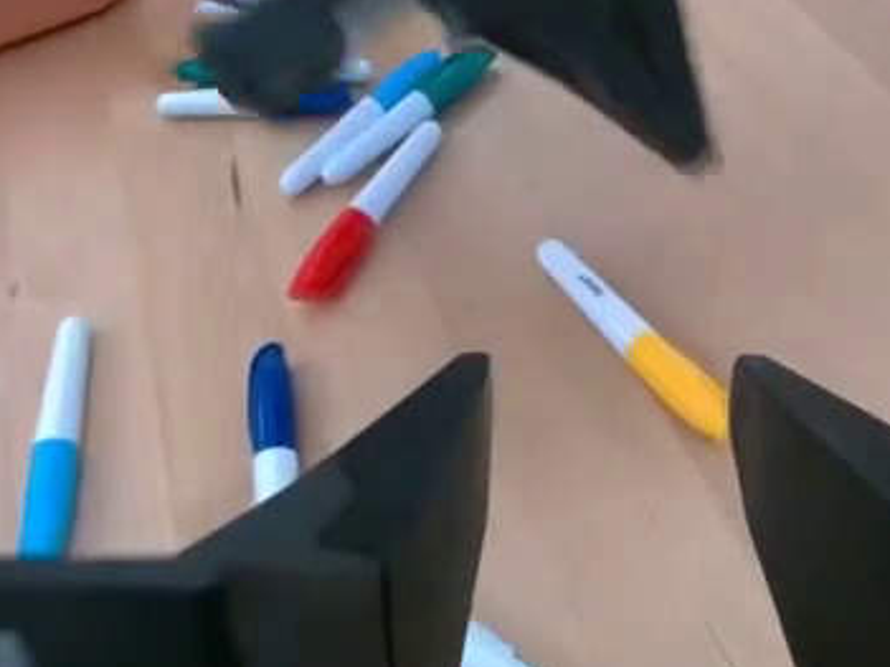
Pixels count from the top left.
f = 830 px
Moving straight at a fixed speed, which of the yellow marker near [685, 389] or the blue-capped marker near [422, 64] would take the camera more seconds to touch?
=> the blue-capped marker
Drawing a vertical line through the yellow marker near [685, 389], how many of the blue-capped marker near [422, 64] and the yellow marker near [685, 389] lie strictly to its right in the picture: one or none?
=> none
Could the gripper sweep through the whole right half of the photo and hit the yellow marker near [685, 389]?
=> yes
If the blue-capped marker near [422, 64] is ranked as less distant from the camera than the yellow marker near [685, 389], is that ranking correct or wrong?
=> wrong
